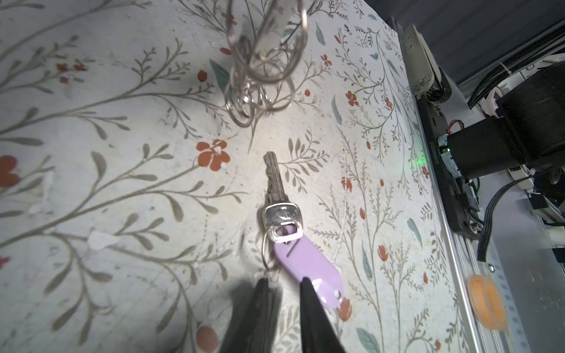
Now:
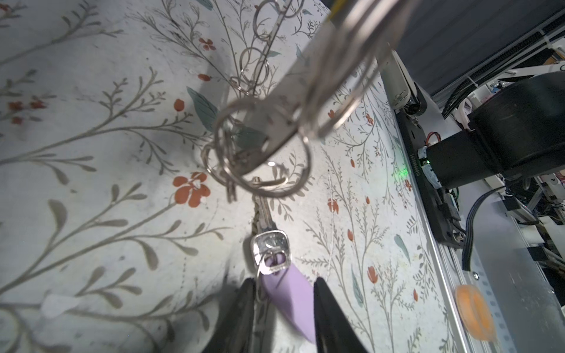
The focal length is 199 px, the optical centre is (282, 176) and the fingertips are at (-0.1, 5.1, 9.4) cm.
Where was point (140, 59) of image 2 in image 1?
[167, 31]
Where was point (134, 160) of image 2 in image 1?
[162, 123]
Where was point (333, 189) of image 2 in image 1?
[347, 168]
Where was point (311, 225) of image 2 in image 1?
[324, 200]
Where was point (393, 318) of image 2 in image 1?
[401, 296]
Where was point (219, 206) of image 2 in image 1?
[237, 172]
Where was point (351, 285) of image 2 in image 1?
[361, 260]
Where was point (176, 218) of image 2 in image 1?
[199, 179]
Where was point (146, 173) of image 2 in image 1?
[173, 136]
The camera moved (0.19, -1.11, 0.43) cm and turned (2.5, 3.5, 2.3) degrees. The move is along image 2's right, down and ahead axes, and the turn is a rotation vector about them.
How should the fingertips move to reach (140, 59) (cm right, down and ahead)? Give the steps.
In image 1: (167, 31)
Lens distortion: small
With the camera's turn undone = (167, 31) rotated by (-2.5, -3.5, -2.3) degrees = (148, 44)
Shift in y = 44 − 59 = -15 px
Pixels from centre = 44 − 176 = -132 px
Depth = (focal length × move down − pixels from centre × move ahead) / shift = (199 × (-1.11) − (-132) × 0.43) / (-15) = (-220.89 − (-56.76)) / (-15) = -164.13 / (-15) = 10.9 cm
Right of the camera ≈ -7.8 cm
Down from the camera ≈ -6.0 cm
Offset = (right, down, depth) − fingertips = (-7.8, -6.0, 10.9) − (-0.1, 5.1, 9.4) = (-7.7, -11.1, 1.5) cm
Between the fingers? no
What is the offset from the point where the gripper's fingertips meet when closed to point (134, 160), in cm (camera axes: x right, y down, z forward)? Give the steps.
In image 1: (162, 123)
Lens distortion: small, but non-square pixels can throw off triangulation
Depth by eye ≈ 9.4 cm
Right of the camera = (x − centre x) × depth / focal length = (134 − 282) × 9.4 / 199 = -7.0 cm
Down from the camera = (y − centre y) × depth / focal length = (160 − 176) × 9.4 / 199 = -0.8 cm
Offset = (right, down, depth) − fingertips = (-7.0, -0.8, 9.4) − (-0.1, 5.1, 9.4) = (-6.9, -5.9, 0.0) cm
Between the fingers? no
